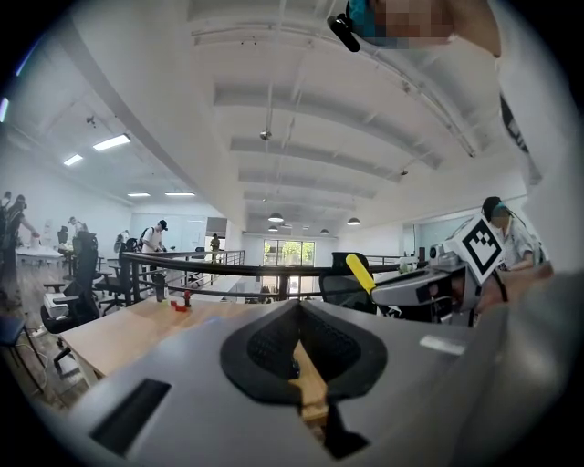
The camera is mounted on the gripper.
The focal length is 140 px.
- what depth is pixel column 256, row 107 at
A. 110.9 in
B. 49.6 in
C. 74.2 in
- C.
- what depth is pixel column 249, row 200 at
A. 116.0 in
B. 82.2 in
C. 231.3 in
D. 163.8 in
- C.
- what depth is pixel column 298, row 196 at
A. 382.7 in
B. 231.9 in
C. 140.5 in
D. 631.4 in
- B.
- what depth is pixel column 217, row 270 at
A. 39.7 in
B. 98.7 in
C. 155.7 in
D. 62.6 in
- A.
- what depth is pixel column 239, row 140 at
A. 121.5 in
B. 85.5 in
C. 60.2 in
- A.
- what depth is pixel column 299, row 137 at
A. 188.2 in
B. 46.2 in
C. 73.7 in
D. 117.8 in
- D.
